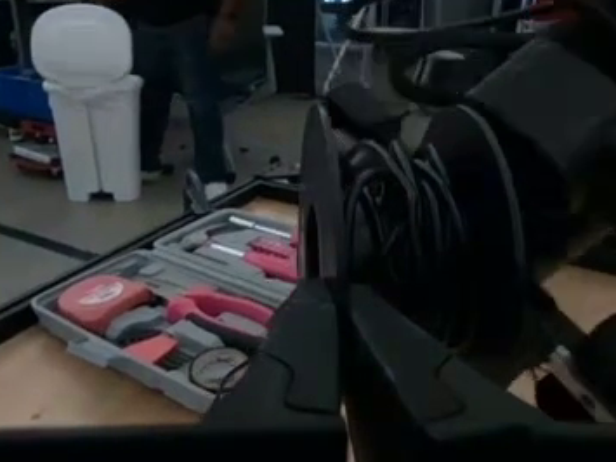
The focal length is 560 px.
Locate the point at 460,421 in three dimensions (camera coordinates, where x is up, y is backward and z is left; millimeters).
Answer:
(-20, -60, -16)

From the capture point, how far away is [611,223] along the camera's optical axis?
193 millimetres

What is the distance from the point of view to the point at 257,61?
3.15 m

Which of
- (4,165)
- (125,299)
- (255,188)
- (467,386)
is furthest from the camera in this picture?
(4,165)

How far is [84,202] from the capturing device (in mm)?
2718

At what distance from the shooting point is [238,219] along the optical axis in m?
0.60

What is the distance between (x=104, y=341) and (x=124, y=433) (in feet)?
1.26

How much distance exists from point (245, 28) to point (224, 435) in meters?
3.27

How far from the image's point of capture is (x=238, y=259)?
1.708ft

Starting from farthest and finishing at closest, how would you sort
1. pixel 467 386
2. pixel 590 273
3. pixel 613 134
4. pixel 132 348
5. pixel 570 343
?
pixel 590 273 → pixel 132 348 → pixel 570 343 → pixel 613 134 → pixel 467 386

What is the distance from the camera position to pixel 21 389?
37.7 centimetres

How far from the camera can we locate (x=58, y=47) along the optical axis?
2.35m

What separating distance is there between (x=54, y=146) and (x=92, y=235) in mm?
951

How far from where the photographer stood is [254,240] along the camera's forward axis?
55.9 cm

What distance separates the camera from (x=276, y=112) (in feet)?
13.01

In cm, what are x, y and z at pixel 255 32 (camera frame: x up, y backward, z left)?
(111.4, -310.0, 29.3)

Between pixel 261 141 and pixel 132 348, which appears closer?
pixel 132 348

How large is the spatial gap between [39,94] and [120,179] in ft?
2.38

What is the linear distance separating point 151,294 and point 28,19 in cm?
356.9

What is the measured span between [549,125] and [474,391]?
0.459 feet

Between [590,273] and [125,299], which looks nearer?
[125,299]

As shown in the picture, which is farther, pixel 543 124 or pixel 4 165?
pixel 4 165

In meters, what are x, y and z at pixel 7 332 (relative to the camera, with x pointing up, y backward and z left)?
(-0.078, -0.425, 0.230)
